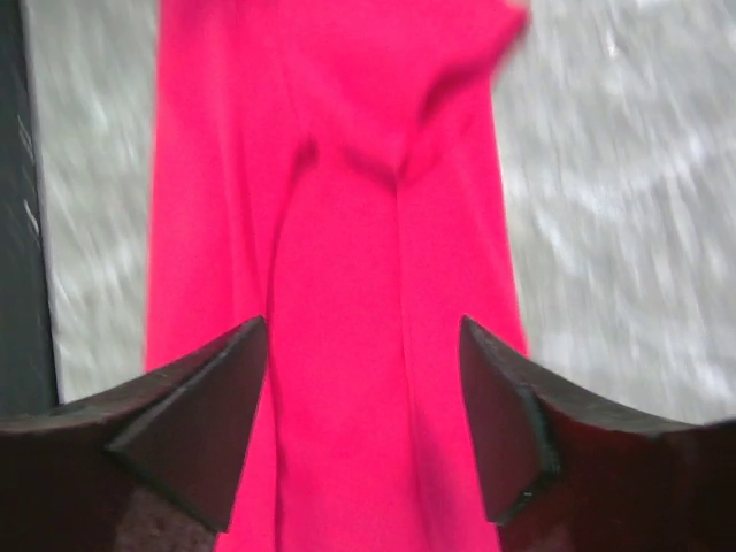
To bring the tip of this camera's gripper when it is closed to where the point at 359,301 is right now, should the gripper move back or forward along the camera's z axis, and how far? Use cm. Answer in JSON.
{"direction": "forward", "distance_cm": 14.7}

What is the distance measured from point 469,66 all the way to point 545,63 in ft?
0.18

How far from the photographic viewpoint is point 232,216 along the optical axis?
303 millimetres

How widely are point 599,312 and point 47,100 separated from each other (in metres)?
0.42

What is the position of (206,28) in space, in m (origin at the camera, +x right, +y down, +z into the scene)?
(-0.120, -0.173, 0.316)

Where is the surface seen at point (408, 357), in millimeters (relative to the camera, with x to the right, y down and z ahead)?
(20, 53, 288)

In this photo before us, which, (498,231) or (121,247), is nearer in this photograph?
(498,231)

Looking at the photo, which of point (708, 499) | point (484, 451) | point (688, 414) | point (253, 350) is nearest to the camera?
point (708, 499)

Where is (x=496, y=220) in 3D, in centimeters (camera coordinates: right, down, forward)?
(7.8, -3.5, 29.4)

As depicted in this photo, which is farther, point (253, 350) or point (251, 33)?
point (251, 33)

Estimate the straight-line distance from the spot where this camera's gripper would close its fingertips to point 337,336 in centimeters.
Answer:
15.0

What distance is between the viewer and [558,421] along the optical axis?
0.07 meters

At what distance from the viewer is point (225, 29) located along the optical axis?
1.030ft

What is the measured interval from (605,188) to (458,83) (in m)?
0.12

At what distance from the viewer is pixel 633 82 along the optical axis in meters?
0.30

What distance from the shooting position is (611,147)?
0.30m

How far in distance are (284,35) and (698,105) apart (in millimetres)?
282

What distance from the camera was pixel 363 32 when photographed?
0.30 meters

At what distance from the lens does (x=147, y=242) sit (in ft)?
1.03

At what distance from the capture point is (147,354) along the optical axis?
1.010 feet

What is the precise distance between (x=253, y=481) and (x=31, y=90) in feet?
1.06

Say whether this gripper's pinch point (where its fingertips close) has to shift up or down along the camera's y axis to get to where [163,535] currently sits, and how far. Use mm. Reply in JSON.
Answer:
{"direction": "down", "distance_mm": 29}

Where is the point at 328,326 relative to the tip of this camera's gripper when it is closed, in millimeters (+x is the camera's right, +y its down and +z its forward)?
(-27, 16, 148)

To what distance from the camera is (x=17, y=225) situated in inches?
12.53

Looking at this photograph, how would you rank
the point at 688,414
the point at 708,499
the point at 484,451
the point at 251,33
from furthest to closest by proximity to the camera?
the point at 251,33 → the point at 688,414 → the point at 484,451 → the point at 708,499

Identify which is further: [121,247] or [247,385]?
[121,247]

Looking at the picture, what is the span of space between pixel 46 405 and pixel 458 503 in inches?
11.31
